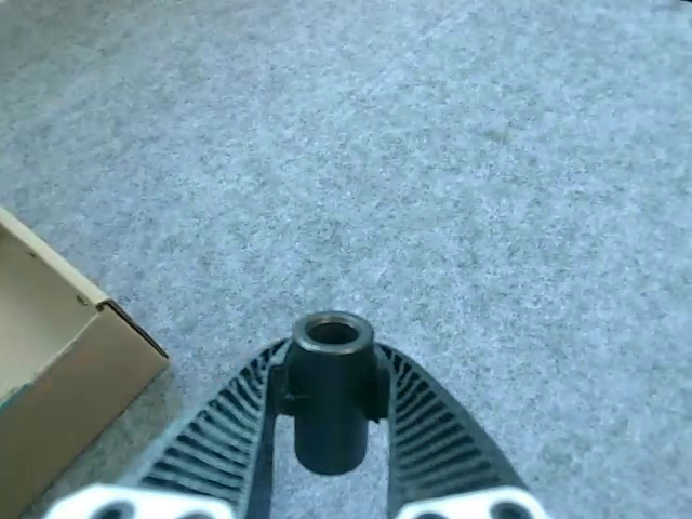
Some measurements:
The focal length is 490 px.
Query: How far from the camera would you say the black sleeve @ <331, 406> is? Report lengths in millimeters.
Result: 115 mm.
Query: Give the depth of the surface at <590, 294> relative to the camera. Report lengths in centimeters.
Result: 20.1 cm.
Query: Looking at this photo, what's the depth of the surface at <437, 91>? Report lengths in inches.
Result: 11.1 in.
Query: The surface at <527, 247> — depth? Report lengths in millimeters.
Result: 217 mm.
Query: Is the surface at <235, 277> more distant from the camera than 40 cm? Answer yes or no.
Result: No.
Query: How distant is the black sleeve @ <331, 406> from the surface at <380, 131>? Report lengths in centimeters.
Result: 18.4 cm.
